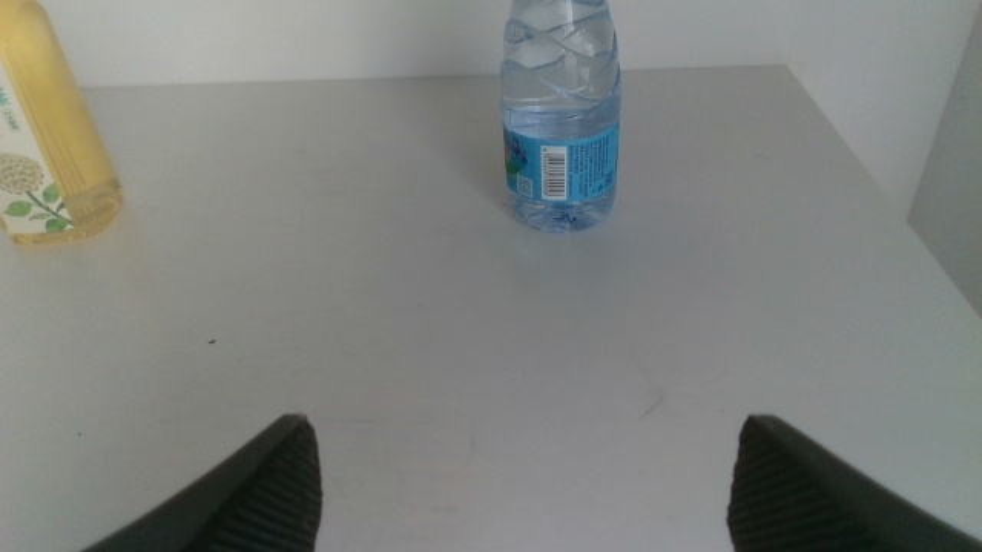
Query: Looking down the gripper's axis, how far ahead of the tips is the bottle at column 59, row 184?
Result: 11.8 inches or so.
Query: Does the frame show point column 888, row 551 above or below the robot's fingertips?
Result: In the frame, point column 888, row 551 is below the robot's fingertips.
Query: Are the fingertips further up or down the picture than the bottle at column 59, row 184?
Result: The fingertips are further down in the picture.
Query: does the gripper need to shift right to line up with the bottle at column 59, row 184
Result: No
